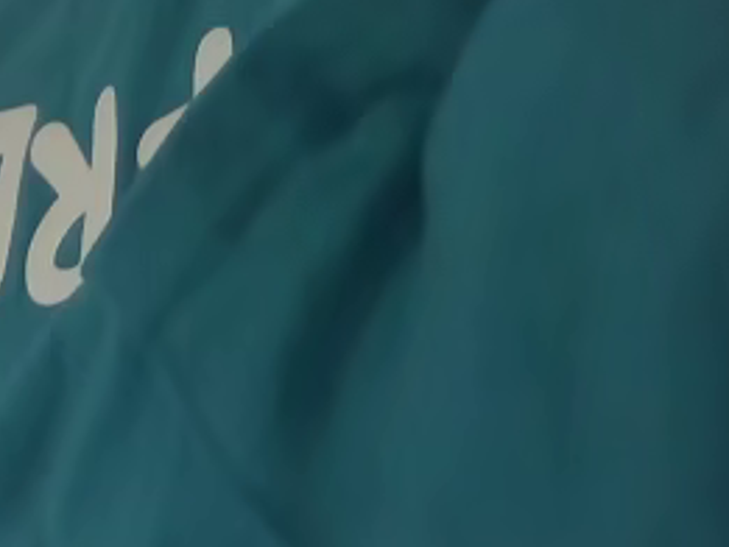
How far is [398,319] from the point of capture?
294mm

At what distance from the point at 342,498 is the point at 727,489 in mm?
70

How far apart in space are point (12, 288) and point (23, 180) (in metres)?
0.03

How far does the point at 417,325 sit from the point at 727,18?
0.235 ft

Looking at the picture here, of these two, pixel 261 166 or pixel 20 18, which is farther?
pixel 20 18

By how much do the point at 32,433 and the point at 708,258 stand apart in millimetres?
170

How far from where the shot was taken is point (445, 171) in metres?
0.29

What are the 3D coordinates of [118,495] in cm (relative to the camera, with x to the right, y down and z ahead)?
(-5.0, 4.5, 34.0)

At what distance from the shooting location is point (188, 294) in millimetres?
323

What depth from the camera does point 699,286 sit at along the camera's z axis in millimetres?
258

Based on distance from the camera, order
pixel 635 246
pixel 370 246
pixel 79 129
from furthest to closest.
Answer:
1. pixel 79 129
2. pixel 370 246
3. pixel 635 246

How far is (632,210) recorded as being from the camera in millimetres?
266

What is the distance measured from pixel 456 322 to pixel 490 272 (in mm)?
11

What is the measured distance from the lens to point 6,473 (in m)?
0.37

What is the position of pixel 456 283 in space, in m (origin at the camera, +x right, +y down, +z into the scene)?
(0.015, 0.002, 0.284)

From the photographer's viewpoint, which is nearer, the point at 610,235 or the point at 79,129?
the point at 610,235

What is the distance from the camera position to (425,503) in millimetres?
276

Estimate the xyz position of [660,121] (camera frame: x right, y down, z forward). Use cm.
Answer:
(4.6, -2.4, 26.7)

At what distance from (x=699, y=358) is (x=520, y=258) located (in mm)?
36

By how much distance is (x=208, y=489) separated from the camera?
0.32 m

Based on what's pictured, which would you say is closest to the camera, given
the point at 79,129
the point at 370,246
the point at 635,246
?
the point at 635,246

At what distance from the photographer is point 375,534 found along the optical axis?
0.28 meters

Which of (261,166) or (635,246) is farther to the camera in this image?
(261,166)
